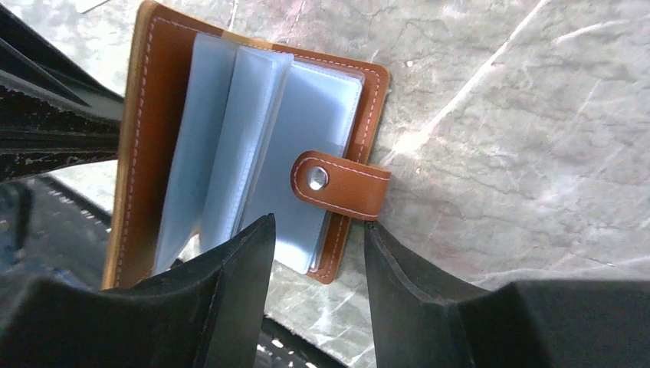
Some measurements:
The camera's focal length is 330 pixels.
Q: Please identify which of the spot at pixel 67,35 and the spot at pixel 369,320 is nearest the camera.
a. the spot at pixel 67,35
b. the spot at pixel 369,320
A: b
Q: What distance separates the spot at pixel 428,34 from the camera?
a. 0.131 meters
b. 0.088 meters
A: a
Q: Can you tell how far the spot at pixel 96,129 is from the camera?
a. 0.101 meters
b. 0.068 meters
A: a
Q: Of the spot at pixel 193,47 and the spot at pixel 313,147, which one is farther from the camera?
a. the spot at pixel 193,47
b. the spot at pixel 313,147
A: b
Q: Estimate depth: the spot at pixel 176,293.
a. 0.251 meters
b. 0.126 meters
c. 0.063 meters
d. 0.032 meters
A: c
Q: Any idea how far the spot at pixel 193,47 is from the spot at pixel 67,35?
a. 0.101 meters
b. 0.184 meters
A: b
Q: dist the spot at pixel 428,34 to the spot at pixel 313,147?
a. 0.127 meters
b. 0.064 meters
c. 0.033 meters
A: b
